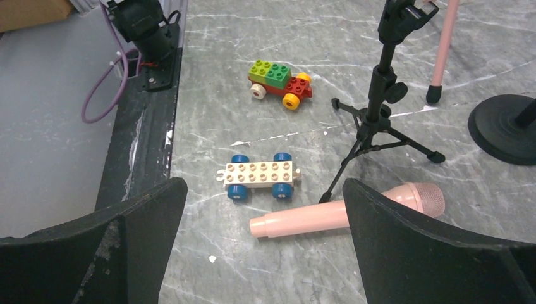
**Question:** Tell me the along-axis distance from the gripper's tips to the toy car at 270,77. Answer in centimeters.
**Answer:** around 29.5 centimeters

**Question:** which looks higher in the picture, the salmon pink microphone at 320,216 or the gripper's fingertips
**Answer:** the gripper's fingertips

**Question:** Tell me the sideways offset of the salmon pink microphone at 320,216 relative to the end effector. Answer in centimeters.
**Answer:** right by 6.4 centimeters

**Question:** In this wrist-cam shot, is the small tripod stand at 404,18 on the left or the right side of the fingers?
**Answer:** right

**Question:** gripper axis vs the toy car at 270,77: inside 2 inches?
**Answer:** nope

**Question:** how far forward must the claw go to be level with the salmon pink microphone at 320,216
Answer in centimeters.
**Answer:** around 7.3 centimeters

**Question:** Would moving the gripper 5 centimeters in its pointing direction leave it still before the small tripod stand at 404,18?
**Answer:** yep

